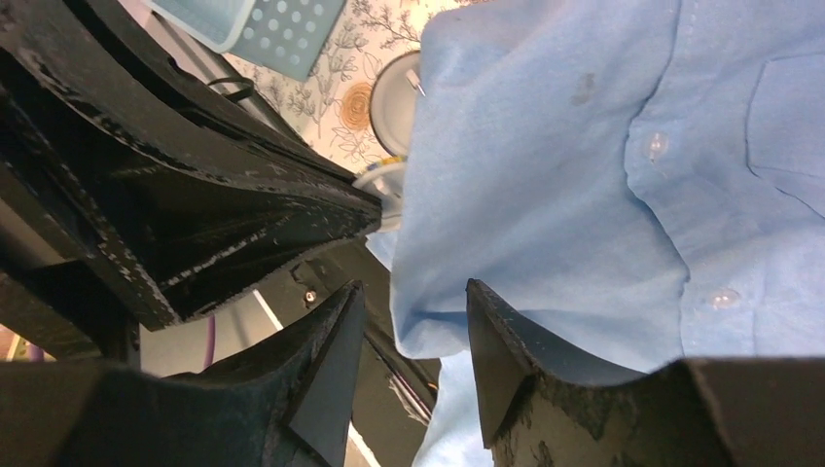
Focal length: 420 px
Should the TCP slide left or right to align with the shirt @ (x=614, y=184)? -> My answer: right.
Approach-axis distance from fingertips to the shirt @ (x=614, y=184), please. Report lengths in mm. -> 47mm ahead.
